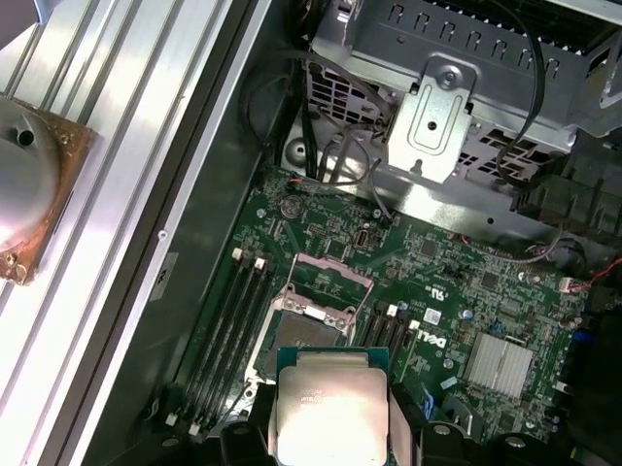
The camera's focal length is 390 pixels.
the cpu cover @ (330,260) camera distance	33.2 cm
the motherboard @ (457,292) ↔ the cpu cover @ (330,260) distance	11.2 cm
the point at (499,20) → the point at (49,417) length	48.7 cm
Euclidean distance the point at (412,246) to the point at (182,255)	19.3 cm
depth to the motherboard @ (457,292)	32.9 cm
the point at (108,398) ↔ the point at (349,358) distance	11.7 cm
